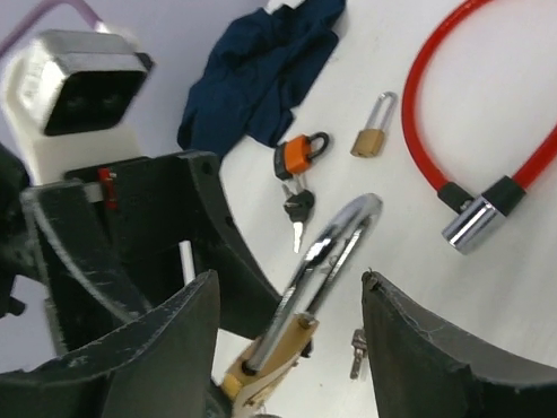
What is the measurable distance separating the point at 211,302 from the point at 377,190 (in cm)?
30.3

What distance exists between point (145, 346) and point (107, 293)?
0.102m

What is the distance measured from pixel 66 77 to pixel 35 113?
27 mm

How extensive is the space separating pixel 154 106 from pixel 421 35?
0.481 metres

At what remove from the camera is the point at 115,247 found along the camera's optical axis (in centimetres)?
21.4

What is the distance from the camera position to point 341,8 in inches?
22.65

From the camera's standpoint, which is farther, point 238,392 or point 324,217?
point 324,217

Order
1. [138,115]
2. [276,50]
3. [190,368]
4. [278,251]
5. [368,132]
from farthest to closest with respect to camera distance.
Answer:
[138,115] → [276,50] → [278,251] → [368,132] → [190,368]

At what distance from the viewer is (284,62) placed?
60.2cm

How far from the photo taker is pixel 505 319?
0.921 feet

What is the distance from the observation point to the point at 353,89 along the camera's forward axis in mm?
501

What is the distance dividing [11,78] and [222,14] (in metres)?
0.665

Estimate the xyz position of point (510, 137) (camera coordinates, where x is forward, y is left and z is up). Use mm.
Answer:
(330, -176, 55)

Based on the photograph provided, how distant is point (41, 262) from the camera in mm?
182

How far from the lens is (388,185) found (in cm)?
40.5

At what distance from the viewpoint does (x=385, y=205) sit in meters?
0.398

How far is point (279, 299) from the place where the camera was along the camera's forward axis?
0.744 feet

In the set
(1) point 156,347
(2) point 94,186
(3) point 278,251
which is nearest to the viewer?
(1) point 156,347

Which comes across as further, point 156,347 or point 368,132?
point 368,132

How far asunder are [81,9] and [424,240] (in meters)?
0.620

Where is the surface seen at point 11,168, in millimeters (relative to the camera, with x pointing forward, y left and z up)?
(244, 145, 22)

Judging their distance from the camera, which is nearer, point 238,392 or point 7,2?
point 238,392

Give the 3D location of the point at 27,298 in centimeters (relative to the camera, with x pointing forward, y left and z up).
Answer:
(74.1, 41.8, -15.0)
